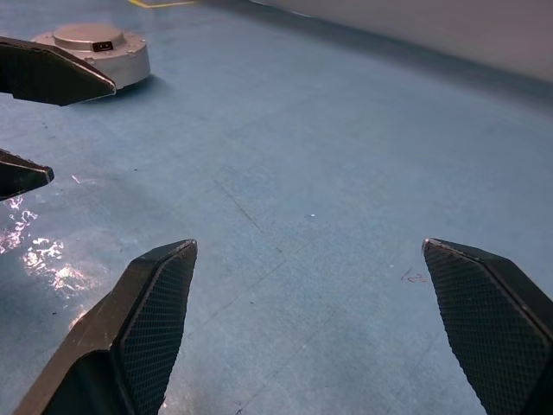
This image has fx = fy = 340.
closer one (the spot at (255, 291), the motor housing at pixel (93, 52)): the spot at (255, 291)
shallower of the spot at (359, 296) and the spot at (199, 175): the spot at (359, 296)
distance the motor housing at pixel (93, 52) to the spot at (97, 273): 0.229 m
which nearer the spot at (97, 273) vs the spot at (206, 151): the spot at (97, 273)
